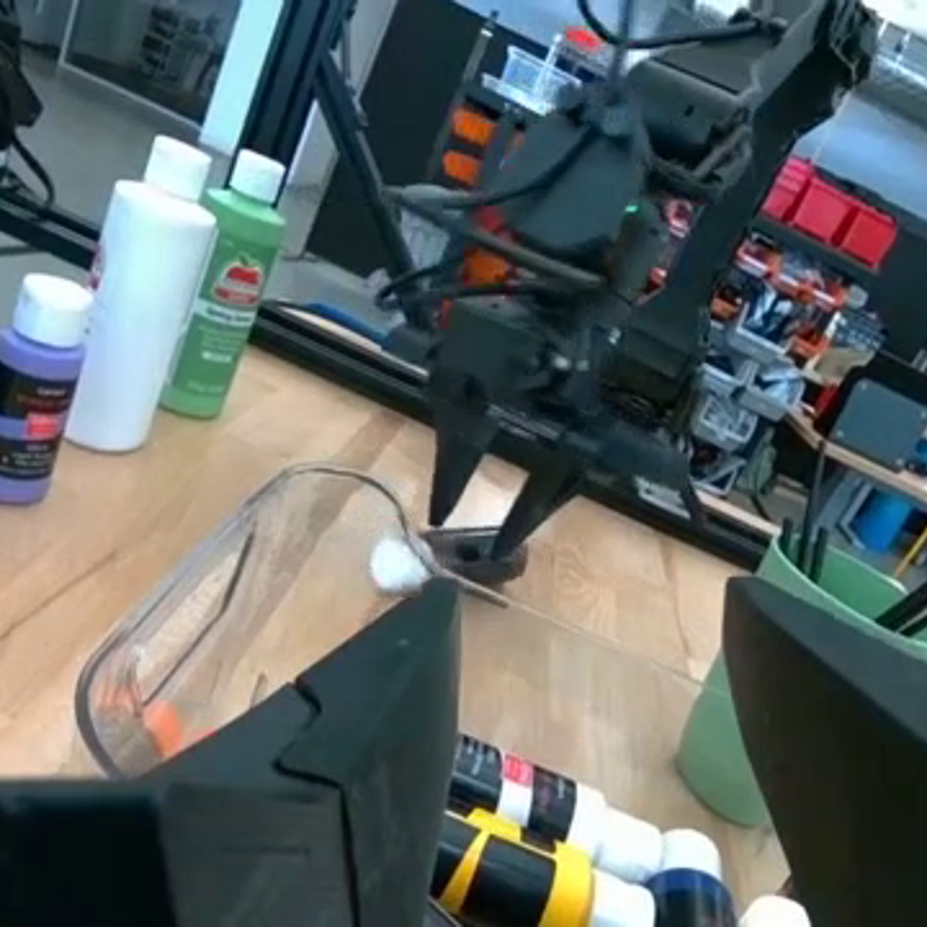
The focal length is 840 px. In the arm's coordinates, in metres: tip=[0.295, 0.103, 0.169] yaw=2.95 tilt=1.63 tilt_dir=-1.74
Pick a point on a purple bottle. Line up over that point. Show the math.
Purple bottle: at (32, 387)
Spot straight below the gripper: below the picture
Offset right in the picture ≈ -0.189 m
Offset up in the picture ≈ 0.244 m
Picture right, in the arm's axes = (cos(yaw), sin(yaw)) = (cos(2.95), sin(2.95)) = (-0.982, 0.190)
Picture up, in the arm's axes = (-sin(yaw), cos(yaw)) = (-0.190, -0.982)
Move = offset right × picture right + offset up × picture up = -0.189 × (-0.982, 0.190) + 0.244 × (-0.190, -0.982) = (0.139, -0.276) m
Target = tip + move = (0.295, 0.103) + (0.139, -0.276) = (0.434, -0.173) m
Length of the move = √(0.139² + (-0.276)²) = 0.309 m
Lined up before the move (within 0.02 m)? 0.309 ≥ 0.02, so no
